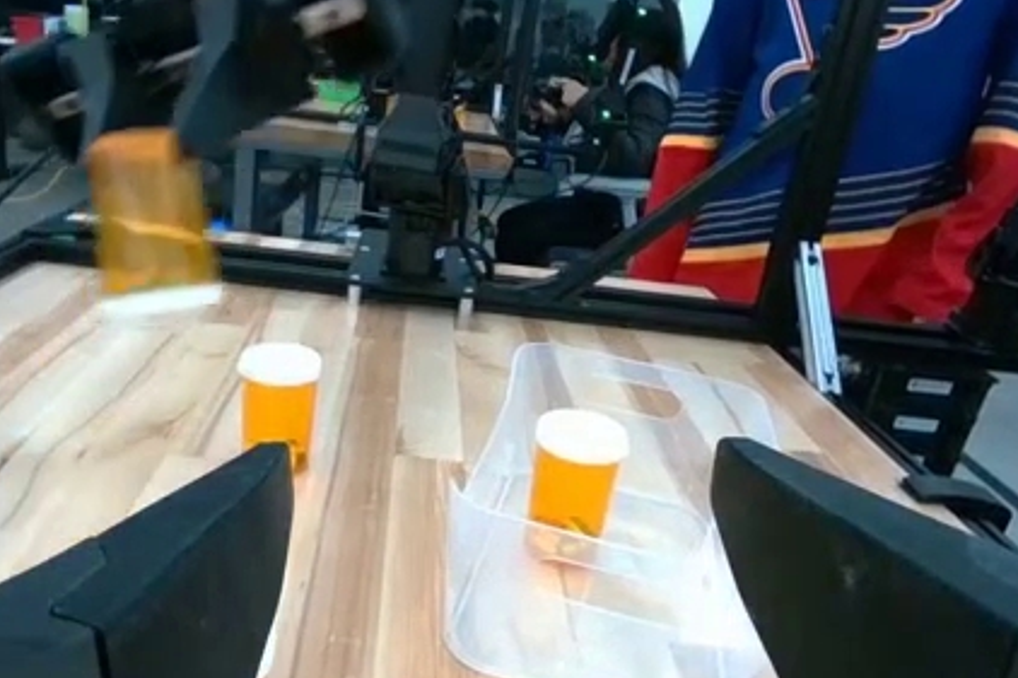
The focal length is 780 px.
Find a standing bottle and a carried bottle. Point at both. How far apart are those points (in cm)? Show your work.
Standing bottle: at (281, 401), depth ≈ 43.9 cm
Carried bottle: at (153, 213), depth ≈ 28.6 cm
Gap across the image ≈ 8.2 cm
Depth gap = 43.9 - 28.6 = 15.3 cm
Total distance = √(gap across the image² + depth gap²) = √(8.2² + 15.3²) = 17.4 cm
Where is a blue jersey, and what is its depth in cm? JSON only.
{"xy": [917, 95], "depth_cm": 81.7}
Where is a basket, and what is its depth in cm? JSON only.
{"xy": [630, 599], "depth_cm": 38.4}
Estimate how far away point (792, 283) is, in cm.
76.7
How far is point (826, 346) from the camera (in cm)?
71.8
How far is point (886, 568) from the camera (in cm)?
7.0
